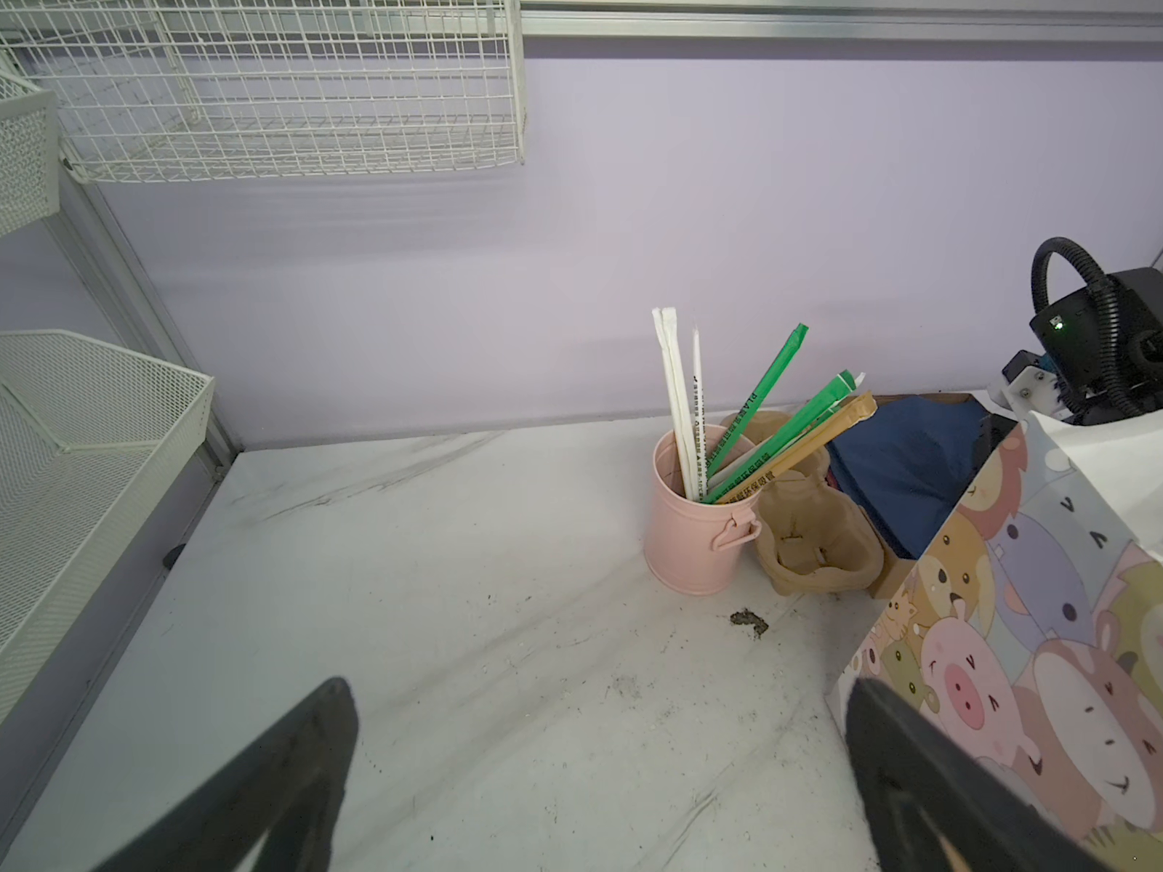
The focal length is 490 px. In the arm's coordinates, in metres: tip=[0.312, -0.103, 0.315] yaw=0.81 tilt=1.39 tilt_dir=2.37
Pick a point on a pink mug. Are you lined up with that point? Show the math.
Pink mug: at (695, 537)
Where the gripper would land if lowered straight down: below the image
Error right in the image ≈ 0.081 m
Error up in the image ≈ 0.226 m
Image right, in the arm's axes = (cos(yaw), sin(yaw)) = (cos(0.81), sin(0.81)) = (0.689, 0.724)
Image up, in the arm's axes = (-sin(yaw), cos(yaw)) = (-0.724, 0.689)
Move = error right × image right + error up × image up = 0.081 × (0.689, 0.724) + 0.226 × (-0.724, 0.689) = (-0.108, 0.214) m
Target = tip + move = (0.312, -0.103) + (-0.108, 0.214) = (0.204, 0.111) m
Distance to move = √((-0.108)² + 0.214²) = 0.240 m
Lined up (within 0.02 m)? 0.240 ≥ 0.02, so no
